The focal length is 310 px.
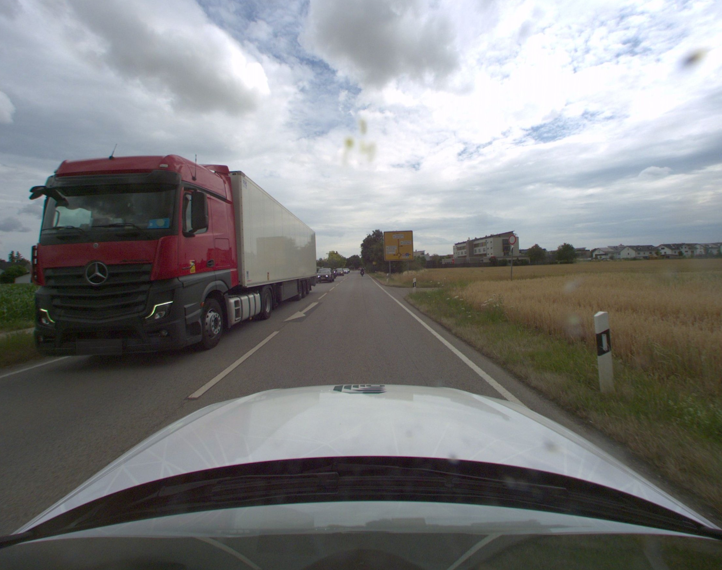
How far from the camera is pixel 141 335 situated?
5.42 meters

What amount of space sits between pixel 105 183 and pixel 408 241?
111 feet

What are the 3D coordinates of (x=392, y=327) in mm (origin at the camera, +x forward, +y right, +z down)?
(7885, 764, 1033)

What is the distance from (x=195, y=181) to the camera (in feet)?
19.4

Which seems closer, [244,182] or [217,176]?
[217,176]

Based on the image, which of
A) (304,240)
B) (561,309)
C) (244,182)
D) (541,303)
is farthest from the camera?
(304,240)

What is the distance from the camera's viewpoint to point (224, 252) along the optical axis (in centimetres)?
685

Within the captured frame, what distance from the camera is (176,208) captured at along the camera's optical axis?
731cm

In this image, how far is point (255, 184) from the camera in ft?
29.3

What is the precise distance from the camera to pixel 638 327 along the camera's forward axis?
4808mm

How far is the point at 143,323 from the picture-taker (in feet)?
18.2

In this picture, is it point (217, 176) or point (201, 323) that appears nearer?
point (201, 323)

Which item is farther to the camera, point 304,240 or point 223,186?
point 304,240

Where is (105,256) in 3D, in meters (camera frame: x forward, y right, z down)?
(5.47, -4.54, -0.50)

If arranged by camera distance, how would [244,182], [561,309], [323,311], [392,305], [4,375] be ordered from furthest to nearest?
1. [392,305]
2. [323,311]
3. [244,182]
4. [561,309]
5. [4,375]

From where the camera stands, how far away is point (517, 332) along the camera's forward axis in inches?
255

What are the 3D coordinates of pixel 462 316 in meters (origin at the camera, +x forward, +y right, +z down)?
(8.53, 2.68, 0.83)

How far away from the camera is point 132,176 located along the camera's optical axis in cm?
566

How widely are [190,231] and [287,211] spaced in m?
7.55

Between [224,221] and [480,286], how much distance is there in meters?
10.5

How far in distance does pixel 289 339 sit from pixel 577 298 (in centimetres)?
711

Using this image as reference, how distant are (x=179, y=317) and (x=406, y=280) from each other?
2270cm

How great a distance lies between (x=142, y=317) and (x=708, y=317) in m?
9.34
